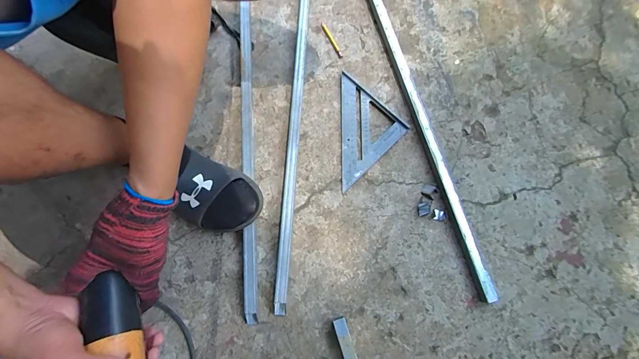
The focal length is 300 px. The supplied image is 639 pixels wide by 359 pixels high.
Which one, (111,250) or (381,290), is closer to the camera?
(111,250)

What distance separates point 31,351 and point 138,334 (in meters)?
0.085

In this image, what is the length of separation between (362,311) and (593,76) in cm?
66.3

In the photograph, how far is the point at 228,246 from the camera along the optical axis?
0.536 m

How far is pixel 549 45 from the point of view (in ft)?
2.105

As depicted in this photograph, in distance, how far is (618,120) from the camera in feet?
1.956

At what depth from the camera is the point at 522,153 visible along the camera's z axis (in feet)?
1.890

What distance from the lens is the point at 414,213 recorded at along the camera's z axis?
545mm

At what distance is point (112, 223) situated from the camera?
319 mm

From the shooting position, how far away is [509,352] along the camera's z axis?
0.479 m

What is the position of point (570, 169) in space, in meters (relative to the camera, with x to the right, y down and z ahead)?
(0.467, -0.018, 0.565)

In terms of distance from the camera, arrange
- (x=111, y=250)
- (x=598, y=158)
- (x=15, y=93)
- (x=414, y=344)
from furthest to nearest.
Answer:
(x=598, y=158), (x=414, y=344), (x=111, y=250), (x=15, y=93)

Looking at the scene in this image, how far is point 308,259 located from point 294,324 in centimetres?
10.6

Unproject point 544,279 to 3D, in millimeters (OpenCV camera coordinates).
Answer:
(378, 169, 509)

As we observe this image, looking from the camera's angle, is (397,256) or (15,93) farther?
(397,256)

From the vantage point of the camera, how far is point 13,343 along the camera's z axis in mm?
277

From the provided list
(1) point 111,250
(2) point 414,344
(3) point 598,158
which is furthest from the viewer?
(3) point 598,158

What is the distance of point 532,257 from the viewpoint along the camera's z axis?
52.1 cm

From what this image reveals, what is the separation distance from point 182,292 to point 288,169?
0.908ft

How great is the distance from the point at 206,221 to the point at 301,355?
0.267m

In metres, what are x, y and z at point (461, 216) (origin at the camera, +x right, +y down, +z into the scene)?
(0.245, 0.064, 0.523)

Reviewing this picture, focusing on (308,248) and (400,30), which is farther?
(400,30)

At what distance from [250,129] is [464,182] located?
413 millimetres
